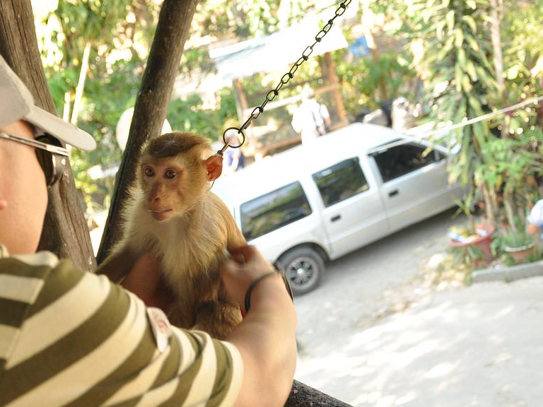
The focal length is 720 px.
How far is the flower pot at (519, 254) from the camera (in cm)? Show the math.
Endpoints: (504, 251), (534, 247)
Physical size ~ 29.5 cm
Size in the image = sqrt((534 - 504)**2 + (251 - 247)**2) = 30 px
Distance from the camera = focal length * physical size / size in the image = 720 * 29.5 / 30 = 708.0 cm
